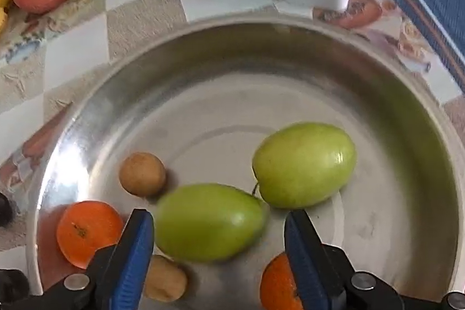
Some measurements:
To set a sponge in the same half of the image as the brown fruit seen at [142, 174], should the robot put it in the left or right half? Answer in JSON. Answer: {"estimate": "left"}
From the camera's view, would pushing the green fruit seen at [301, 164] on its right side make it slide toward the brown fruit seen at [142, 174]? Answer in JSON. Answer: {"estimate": "yes"}
